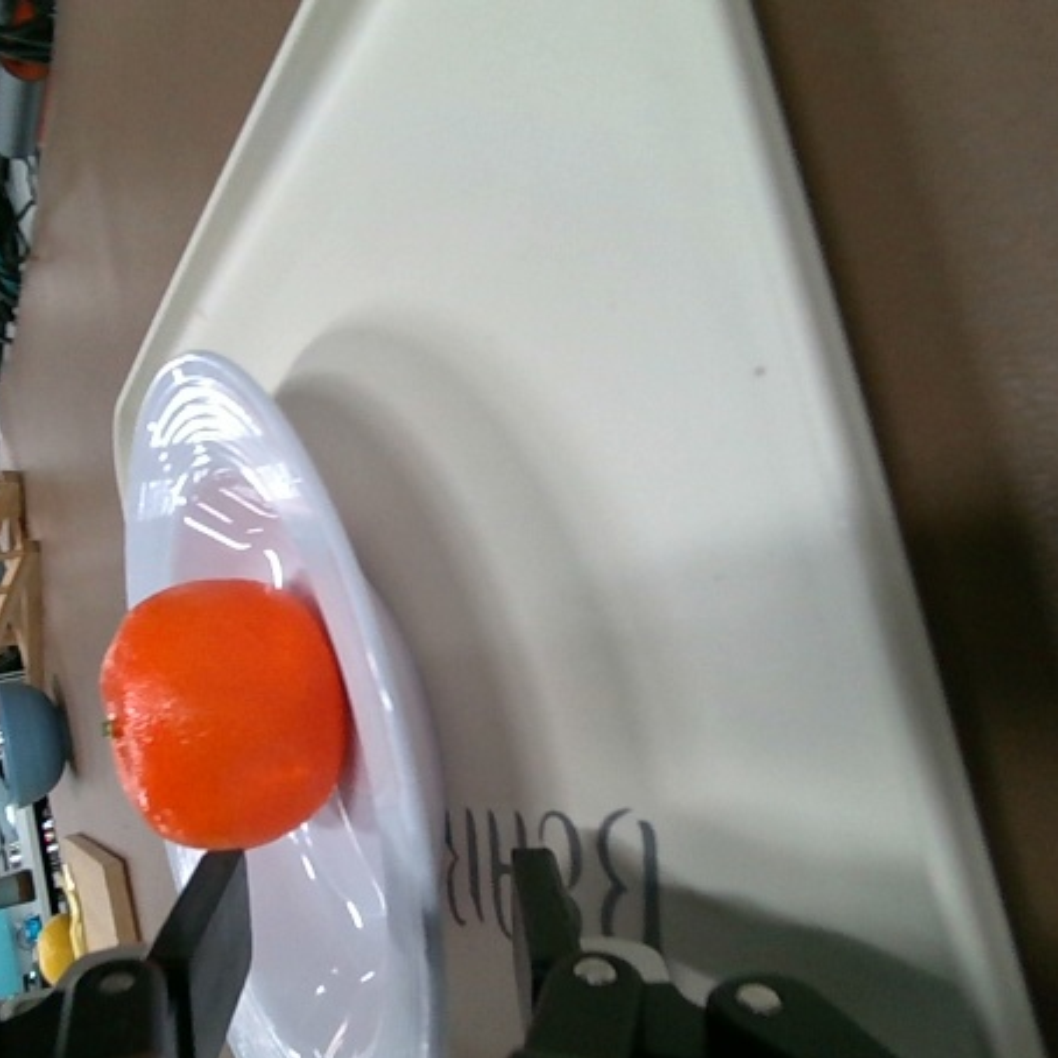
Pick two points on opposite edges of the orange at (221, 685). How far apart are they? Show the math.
Real span ≈ 7.2 cm
Opposite edges: (200, 580), (253, 845)
Apparent span = √((253 - 200)² + (845 - 580)²) = 270 px
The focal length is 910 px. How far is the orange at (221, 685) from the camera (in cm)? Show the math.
Distance = focal length × real span / apparent span = 910 × 7.2 / 270 = 24.3 cm
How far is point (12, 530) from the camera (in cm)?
96.6
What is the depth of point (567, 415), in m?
0.156
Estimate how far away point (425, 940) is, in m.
0.157
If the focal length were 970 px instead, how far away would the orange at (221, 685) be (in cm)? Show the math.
Distance = focal length × real span / apparent span = 970 × 7.2 / 270 = 25.9 cm
